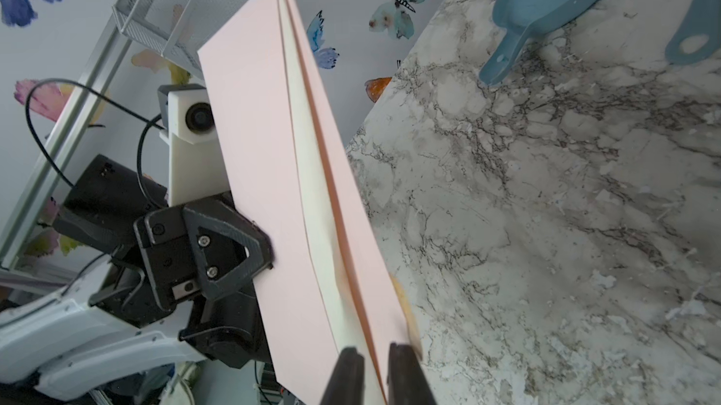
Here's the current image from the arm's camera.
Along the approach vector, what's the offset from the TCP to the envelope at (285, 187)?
6.5 cm ahead.

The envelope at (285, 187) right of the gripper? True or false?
false

